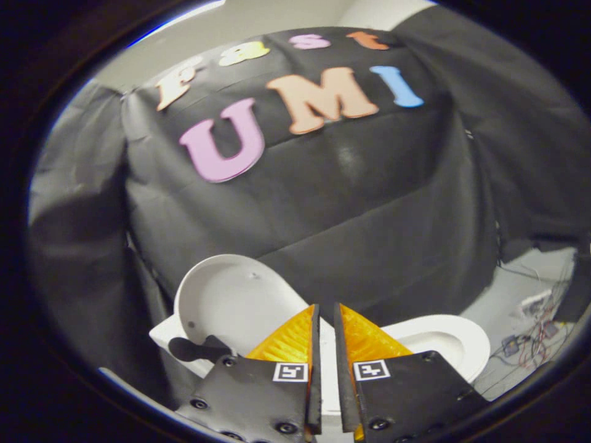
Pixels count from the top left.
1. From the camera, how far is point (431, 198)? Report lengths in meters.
0.656
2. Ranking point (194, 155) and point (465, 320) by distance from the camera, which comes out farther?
point (194, 155)
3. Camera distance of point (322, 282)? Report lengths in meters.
0.675
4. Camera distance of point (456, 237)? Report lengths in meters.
0.660
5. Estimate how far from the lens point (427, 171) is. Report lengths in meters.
0.646
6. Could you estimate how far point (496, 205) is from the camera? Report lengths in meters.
0.639
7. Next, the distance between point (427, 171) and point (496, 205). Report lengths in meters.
0.516
